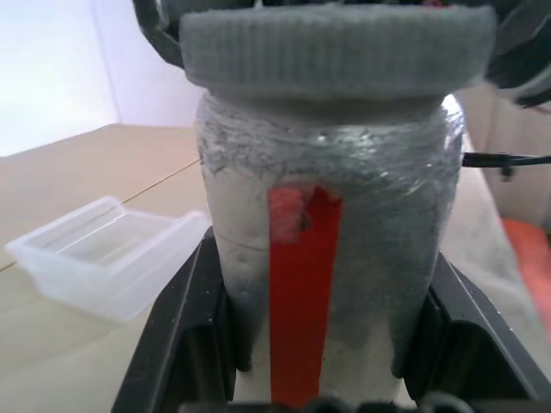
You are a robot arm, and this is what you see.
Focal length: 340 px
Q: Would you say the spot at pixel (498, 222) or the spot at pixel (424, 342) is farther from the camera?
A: The spot at pixel (498, 222) lies farther out.
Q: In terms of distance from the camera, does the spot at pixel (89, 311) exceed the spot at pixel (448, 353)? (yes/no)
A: yes
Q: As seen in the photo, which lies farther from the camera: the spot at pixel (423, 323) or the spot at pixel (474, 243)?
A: The spot at pixel (474, 243) is the more distant one.
